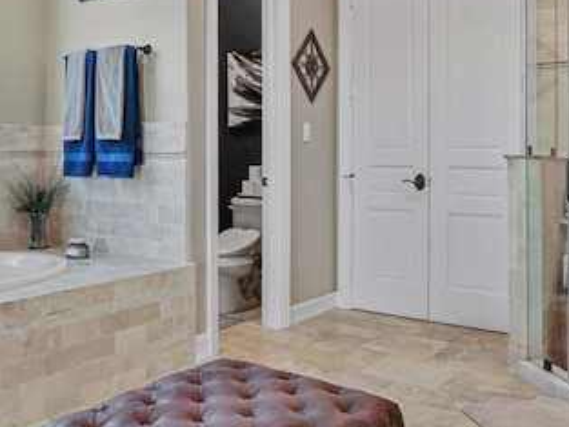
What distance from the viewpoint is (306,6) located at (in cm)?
408

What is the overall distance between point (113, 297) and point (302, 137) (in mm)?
1751

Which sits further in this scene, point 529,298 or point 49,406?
point 529,298

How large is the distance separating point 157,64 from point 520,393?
231cm

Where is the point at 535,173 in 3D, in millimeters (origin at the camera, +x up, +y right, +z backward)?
(202, 1208, -3295)

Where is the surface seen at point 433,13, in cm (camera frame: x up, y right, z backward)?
(123, 90, -402)

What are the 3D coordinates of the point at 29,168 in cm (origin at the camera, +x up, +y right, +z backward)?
(27, -150, -376)

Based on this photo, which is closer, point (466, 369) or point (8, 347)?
point (8, 347)

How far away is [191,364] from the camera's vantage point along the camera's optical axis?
3.30m

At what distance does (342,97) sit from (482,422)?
2.33 m

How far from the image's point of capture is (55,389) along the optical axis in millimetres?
2606

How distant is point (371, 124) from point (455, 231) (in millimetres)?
856

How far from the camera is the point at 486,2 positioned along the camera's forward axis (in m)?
3.85

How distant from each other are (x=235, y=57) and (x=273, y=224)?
70.4 inches

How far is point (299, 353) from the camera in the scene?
11.6 ft

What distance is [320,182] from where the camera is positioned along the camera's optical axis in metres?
4.32

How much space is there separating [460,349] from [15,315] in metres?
2.32

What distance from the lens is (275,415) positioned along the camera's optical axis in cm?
165

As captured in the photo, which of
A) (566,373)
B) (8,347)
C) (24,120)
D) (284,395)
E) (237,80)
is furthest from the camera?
(237,80)

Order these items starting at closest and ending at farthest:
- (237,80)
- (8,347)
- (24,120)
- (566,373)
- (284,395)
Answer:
(284,395)
(8,347)
(566,373)
(24,120)
(237,80)

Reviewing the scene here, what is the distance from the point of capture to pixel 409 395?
2.99m

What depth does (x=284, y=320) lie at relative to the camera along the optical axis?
4.00 m
